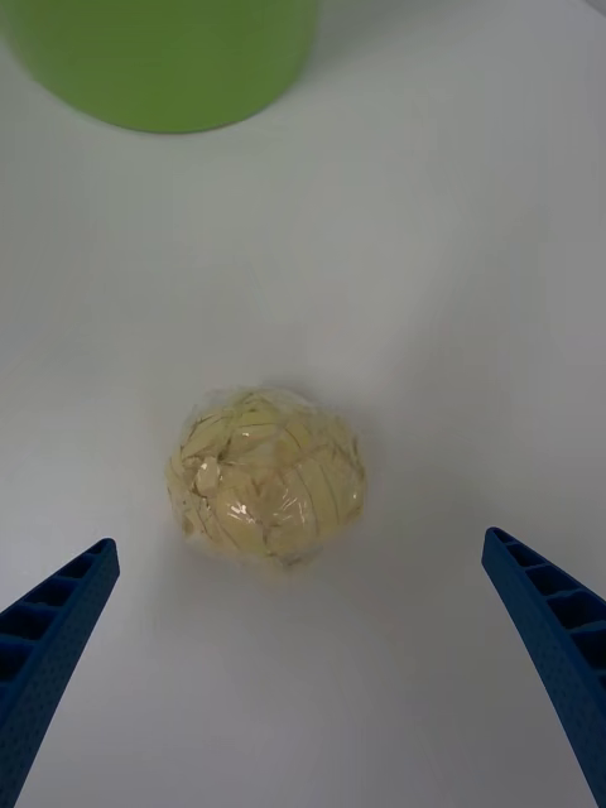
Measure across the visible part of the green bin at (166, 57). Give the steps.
True span ≈ 12.0 cm
Edge pixels: (24, 66), (303, 66)
Span in the image = 303 − 24 = 279 px
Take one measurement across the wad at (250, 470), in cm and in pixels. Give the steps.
True span ≈ 6.4 cm
Edge pixels: (174, 450), (362, 500)
Span in the image = √((362 − 174)² + (500 − 450)²) = 195 px
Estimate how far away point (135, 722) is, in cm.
18.0
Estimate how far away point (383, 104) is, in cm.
23.8
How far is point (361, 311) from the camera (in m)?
0.219
